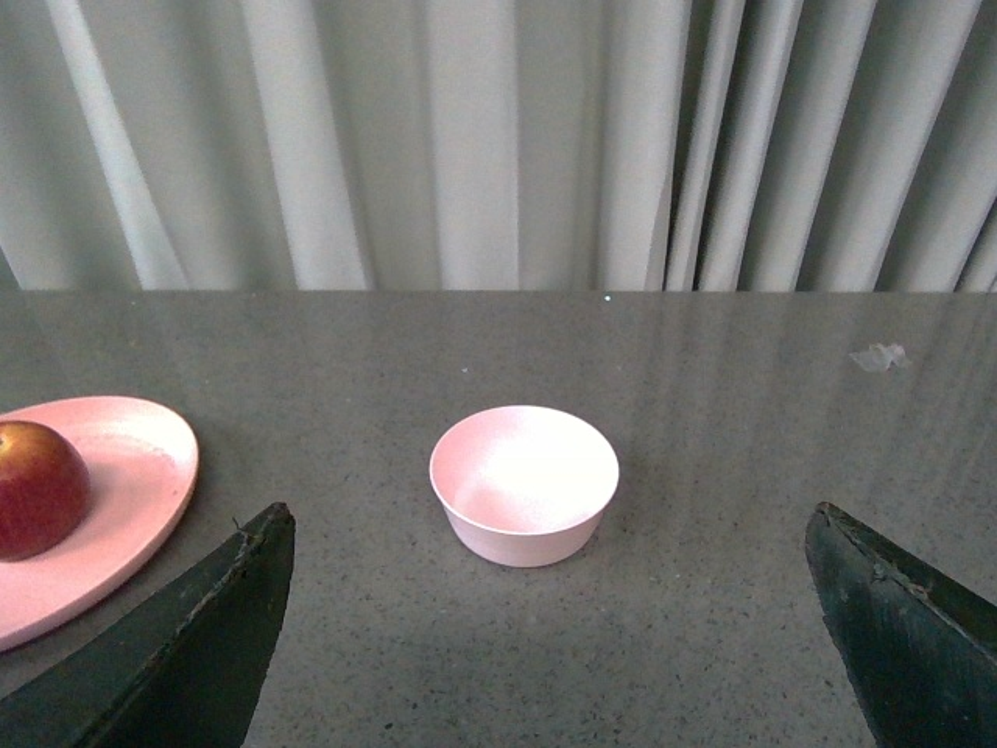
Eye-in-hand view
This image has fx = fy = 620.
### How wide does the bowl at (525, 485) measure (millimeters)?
122 mm.

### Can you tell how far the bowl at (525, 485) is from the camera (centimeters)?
44.8 cm.

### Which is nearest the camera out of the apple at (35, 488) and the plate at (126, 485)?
The apple.

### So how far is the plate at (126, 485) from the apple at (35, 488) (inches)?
2.8 in.

